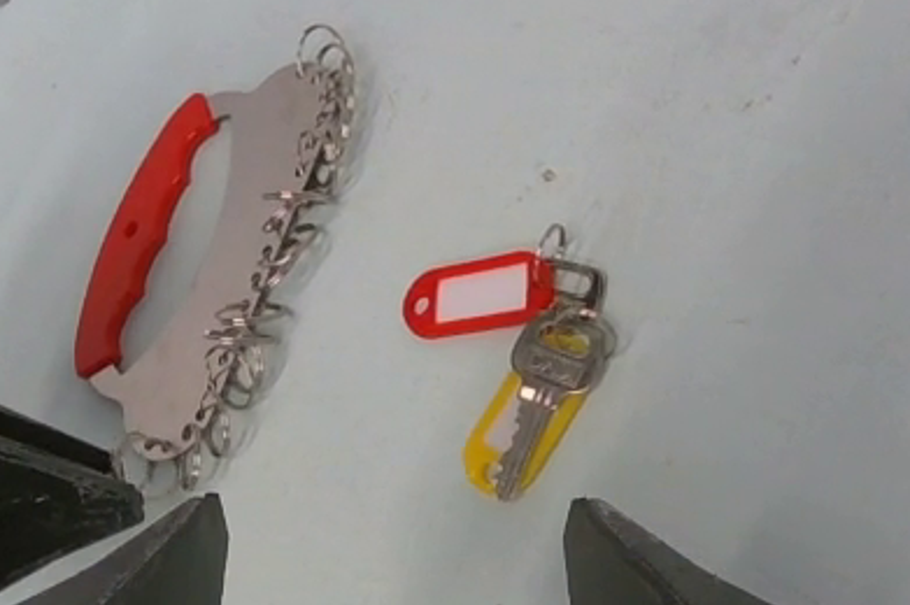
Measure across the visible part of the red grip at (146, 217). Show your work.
True size ≈ 11.6 cm
Endpoints: (81, 376), (197, 94)
Apparent size = √((197 − 81)² + (376 − 94)²) = 305 px
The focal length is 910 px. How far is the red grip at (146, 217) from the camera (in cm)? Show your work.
Distance = focal length × true size / apparent size = 910 × 11.6 / 305 = 34.6 cm
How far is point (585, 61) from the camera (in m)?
0.271
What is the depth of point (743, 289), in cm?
23.1
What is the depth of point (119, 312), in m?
0.339
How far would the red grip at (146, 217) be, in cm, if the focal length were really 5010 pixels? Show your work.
Distance = focal length × true size / apparent size = 5010 × 11.6 / 305 = 190.5 cm
